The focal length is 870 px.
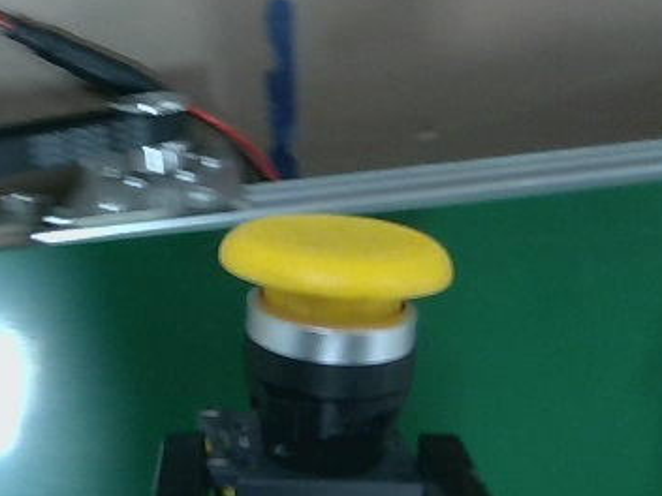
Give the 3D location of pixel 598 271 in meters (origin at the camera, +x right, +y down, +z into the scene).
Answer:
(0.076, 0.006, 0.261)

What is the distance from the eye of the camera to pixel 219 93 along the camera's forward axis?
11.82 inches

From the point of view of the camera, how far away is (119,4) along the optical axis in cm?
28.3

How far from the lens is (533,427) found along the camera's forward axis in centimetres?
27.4

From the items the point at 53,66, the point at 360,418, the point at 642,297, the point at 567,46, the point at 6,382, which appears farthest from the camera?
the point at 567,46

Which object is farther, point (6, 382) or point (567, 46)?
point (567, 46)

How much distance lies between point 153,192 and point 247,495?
5.13 inches

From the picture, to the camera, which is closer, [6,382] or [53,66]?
[6,382]

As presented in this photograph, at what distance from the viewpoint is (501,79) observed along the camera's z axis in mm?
317

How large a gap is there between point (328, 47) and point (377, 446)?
184mm

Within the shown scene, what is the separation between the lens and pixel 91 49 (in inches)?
11.15

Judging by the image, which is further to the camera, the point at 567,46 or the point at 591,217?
the point at 567,46

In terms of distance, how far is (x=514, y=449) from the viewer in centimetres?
27.5

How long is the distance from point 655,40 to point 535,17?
4.6 cm

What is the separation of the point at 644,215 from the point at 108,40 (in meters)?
0.177

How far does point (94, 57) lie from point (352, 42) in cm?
8.9

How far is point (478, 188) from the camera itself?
250 mm

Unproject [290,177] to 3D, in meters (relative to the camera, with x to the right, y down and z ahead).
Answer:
(-0.015, -0.026, 0.316)

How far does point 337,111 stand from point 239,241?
0.166m

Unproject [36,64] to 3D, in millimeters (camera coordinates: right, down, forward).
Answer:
(-100, -62, 285)

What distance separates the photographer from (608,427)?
0.278 m

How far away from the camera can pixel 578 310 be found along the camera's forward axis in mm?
264

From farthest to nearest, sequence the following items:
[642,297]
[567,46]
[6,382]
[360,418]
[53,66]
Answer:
[567,46]
[53,66]
[642,297]
[6,382]
[360,418]
